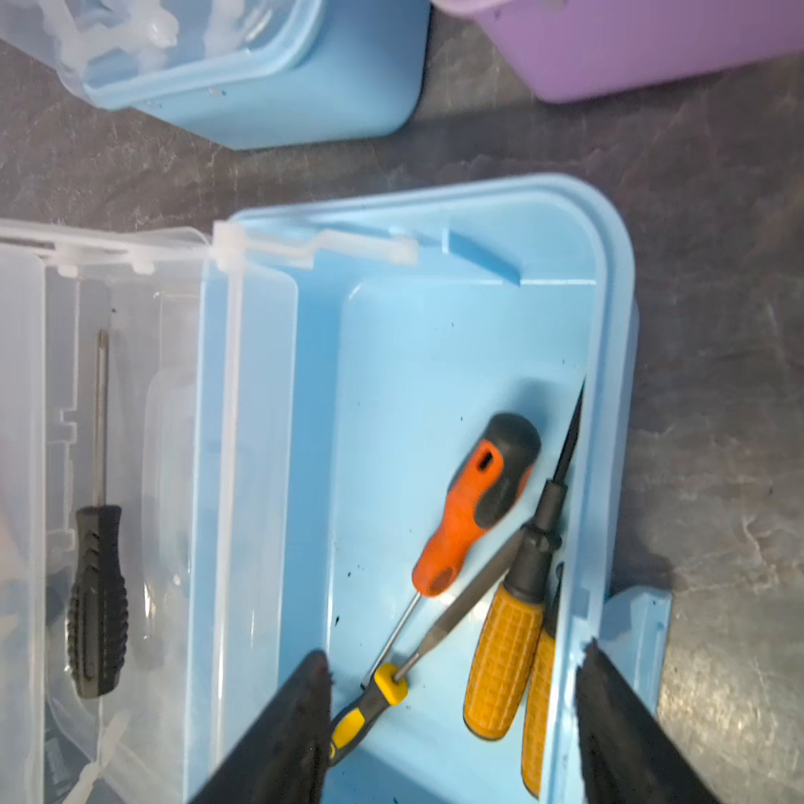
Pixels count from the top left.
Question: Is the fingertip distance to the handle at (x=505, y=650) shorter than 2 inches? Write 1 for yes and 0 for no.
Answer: 0

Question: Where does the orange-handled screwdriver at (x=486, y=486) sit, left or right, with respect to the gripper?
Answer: right

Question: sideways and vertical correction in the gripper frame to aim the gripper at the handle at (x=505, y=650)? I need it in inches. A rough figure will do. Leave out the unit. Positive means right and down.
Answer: [1, 3]

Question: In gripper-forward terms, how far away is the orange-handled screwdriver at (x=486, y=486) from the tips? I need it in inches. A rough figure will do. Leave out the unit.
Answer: 4

